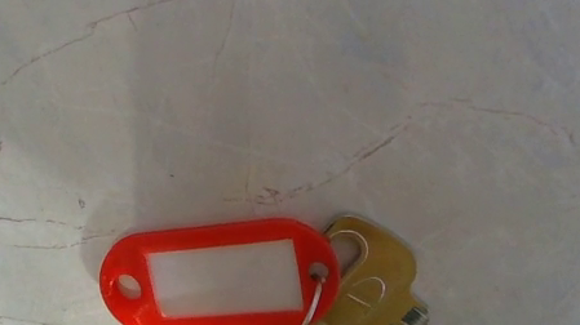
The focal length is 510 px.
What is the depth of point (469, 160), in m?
0.091
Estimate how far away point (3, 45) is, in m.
0.097
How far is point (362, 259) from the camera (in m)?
0.096
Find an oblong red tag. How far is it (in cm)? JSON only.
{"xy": [181, 292], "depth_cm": 10.3}
